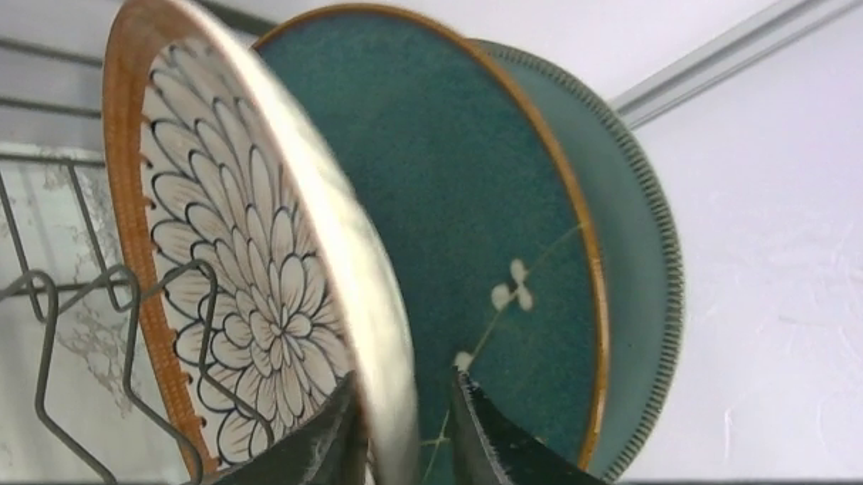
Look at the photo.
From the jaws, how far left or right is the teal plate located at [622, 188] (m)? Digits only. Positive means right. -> 0.077
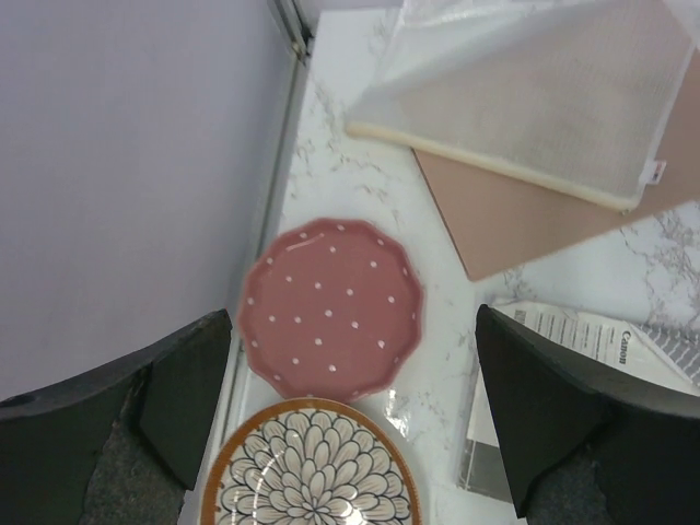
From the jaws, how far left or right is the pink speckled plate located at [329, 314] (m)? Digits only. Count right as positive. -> -0.026
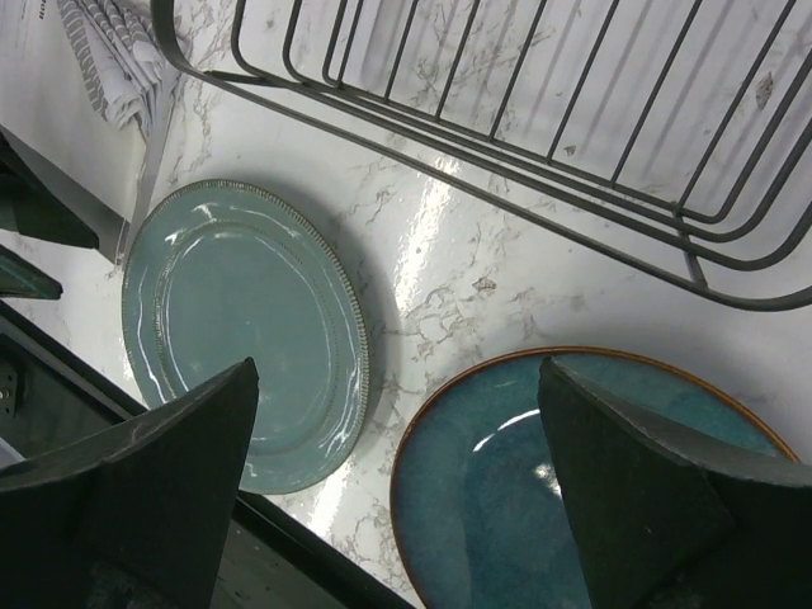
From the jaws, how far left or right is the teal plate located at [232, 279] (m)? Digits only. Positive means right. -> -0.119
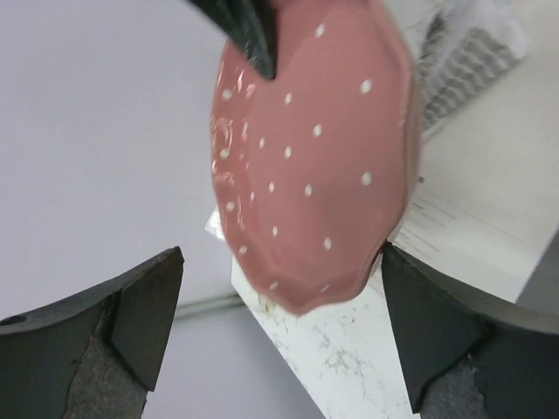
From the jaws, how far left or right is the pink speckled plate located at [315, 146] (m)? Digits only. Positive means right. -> 0.020
